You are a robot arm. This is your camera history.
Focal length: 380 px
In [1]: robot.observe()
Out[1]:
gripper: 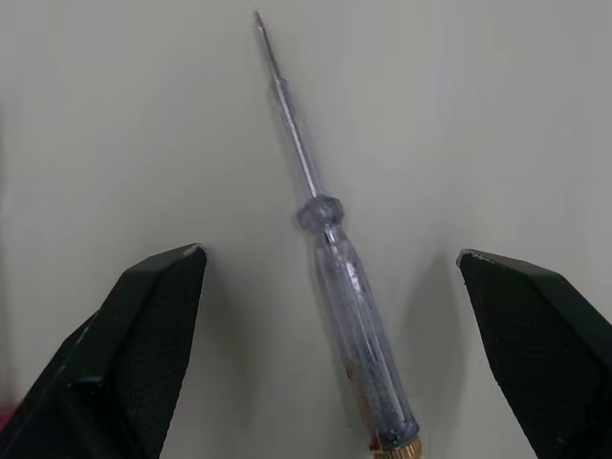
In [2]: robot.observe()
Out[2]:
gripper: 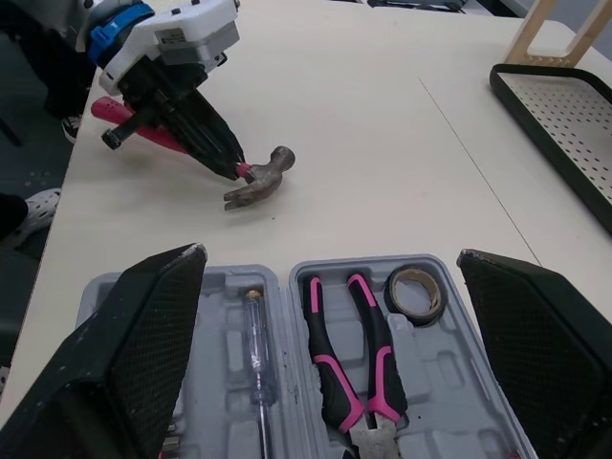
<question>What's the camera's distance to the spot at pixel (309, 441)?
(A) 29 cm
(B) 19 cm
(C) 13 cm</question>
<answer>(B) 19 cm</answer>
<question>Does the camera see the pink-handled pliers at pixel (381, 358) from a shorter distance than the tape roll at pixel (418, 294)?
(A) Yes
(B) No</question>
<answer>(A) Yes</answer>
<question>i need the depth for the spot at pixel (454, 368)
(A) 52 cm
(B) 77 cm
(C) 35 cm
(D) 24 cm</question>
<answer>(D) 24 cm</answer>
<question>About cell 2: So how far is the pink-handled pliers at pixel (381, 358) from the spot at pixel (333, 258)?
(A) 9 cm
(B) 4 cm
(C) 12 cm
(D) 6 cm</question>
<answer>(A) 9 cm</answer>
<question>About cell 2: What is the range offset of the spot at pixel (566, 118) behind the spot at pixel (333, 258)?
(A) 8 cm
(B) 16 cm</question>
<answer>(B) 16 cm</answer>
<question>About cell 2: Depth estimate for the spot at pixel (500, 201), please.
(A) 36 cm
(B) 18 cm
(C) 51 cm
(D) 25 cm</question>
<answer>(A) 36 cm</answer>
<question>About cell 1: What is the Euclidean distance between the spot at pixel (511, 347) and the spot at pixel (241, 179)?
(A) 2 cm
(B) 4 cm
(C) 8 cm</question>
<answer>(C) 8 cm</answer>
